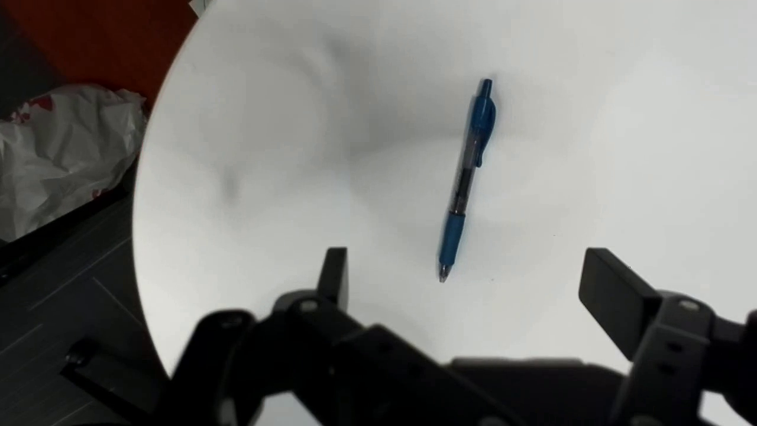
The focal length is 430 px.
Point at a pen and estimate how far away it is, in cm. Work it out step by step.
Location: (464, 181)
Endpoints: (446, 278), (490, 79)
Apparent span = √((490 - 446)² + (278 - 79)²) = 204 px
Real span ≈ 13.0 cm
Distance from the camera = focal length × real span / apparent span = 430 × 13.0 / 204 = 27.4 cm
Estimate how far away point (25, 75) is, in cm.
102.1
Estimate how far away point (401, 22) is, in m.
0.251
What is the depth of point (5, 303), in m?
1.270
